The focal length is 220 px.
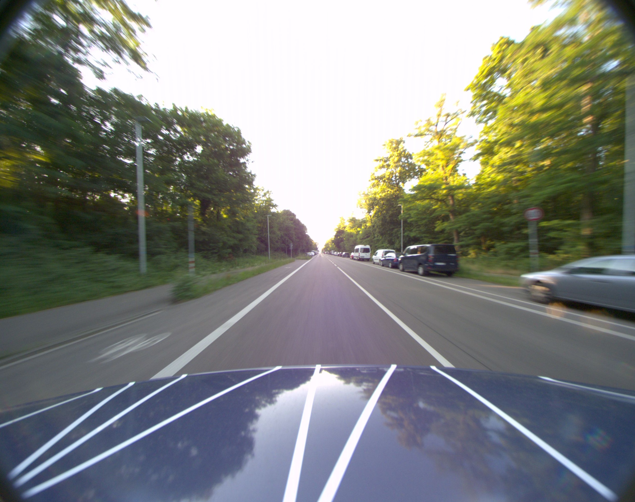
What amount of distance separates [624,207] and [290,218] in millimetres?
53077

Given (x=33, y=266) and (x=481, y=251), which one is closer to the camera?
(x=33, y=266)

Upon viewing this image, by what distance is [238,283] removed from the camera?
41.0 feet

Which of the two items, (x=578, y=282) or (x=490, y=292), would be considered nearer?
(x=578, y=282)

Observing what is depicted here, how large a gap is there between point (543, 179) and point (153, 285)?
74.9 ft

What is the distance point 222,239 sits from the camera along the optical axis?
21.3 metres

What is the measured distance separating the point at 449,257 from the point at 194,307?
42.2 feet

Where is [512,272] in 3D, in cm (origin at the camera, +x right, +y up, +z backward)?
(1281, -125, -1477)

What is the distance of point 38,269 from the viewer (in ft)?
27.5

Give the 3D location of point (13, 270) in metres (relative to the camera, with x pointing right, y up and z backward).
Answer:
(-10.18, -0.56, -7.43)

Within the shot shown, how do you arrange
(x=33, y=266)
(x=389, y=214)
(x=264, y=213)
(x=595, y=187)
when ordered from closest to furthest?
(x=33, y=266) → (x=595, y=187) → (x=389, y=214) → (x=264, y=213)

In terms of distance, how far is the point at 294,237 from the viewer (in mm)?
65190

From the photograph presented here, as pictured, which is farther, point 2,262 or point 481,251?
point 481,251

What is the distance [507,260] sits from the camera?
16.7m

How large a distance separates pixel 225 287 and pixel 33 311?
5810 mm

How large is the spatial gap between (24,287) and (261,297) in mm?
6988

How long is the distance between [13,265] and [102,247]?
7.66m

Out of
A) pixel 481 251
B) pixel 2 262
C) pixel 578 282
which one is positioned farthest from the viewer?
pixel 481 251

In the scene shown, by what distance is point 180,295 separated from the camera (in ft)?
26.3

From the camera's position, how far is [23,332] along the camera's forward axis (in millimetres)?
5044

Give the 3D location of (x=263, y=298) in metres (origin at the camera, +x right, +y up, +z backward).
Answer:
(-2.04, -1.66, -8.27)

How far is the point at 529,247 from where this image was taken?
17.7 meters

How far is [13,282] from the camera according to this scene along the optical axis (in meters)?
6.63
